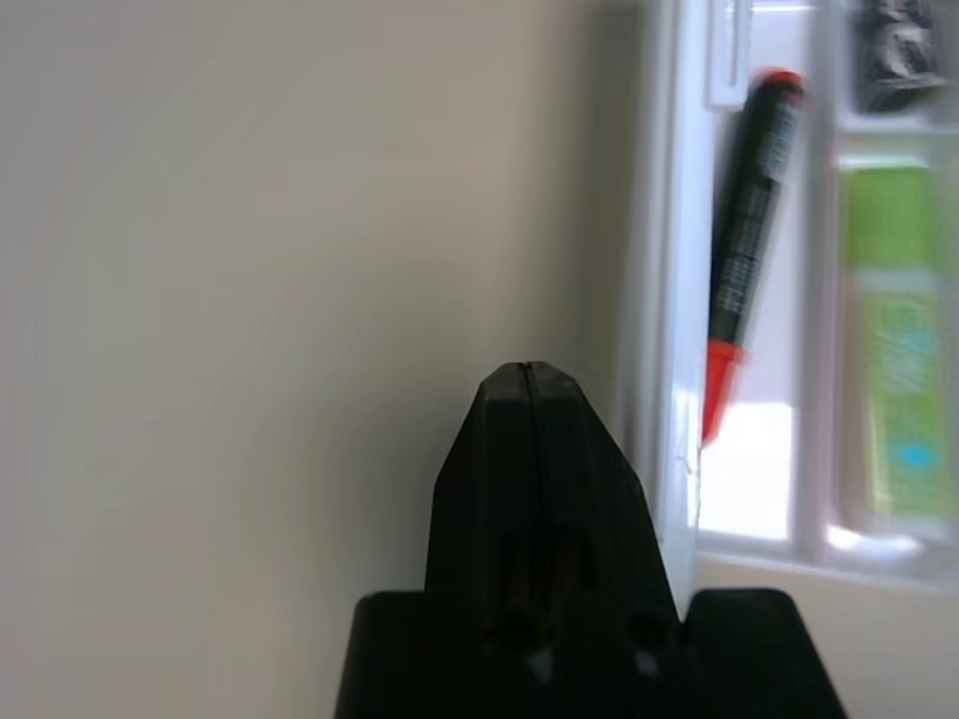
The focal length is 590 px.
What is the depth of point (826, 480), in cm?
17.8
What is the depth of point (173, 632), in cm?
20.0
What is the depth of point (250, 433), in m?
0.210
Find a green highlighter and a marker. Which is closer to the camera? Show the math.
Green highlighter: pixel (896, 426), depth ≈ 16.9 cm
Marker: pixel (770, 113), depth ≈ 19.7 cm
Comparison: 16.9 < 19.7
Closer: green highlighter
